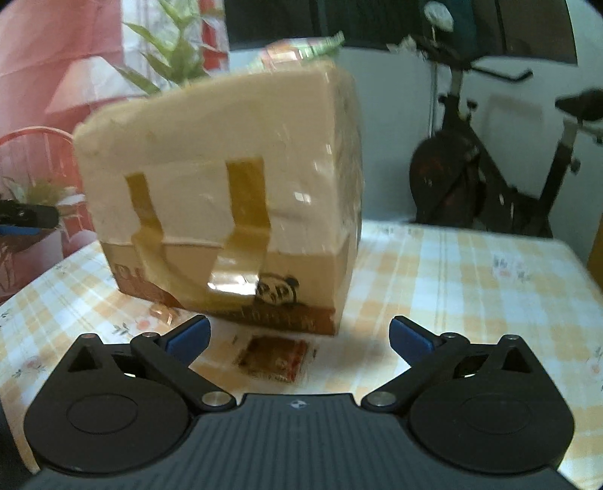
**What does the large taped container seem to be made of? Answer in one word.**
Cardboard

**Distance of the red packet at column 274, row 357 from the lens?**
The camera is 22.0 cm from the red packet at column 274, row 357.

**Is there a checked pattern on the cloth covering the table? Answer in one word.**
Yes

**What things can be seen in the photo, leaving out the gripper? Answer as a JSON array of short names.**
["taped box", "green packet", "reddish-brown packet", "checked tablecloth", "exercise bike", "plant", "lampshade"]

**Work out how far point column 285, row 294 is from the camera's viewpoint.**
Maybe 22.5 cm.

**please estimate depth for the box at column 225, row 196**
Approximately 19.3 cm.

